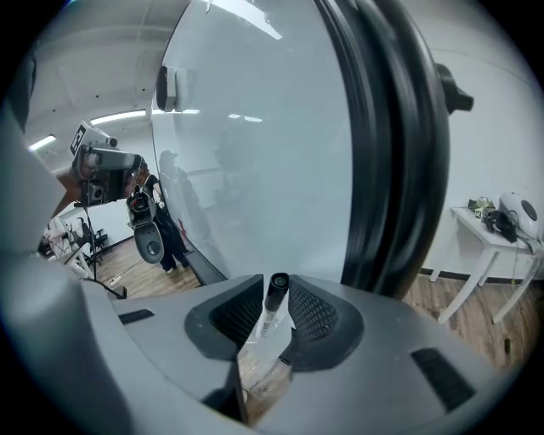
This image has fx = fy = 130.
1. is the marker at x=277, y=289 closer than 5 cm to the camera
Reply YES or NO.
NO
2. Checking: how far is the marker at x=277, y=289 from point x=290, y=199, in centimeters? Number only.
7.4
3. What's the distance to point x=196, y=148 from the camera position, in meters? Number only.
0.165
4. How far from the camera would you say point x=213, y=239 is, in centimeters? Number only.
23.6
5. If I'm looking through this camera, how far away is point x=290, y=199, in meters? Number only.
0.090
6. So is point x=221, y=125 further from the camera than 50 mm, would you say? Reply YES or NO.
YES
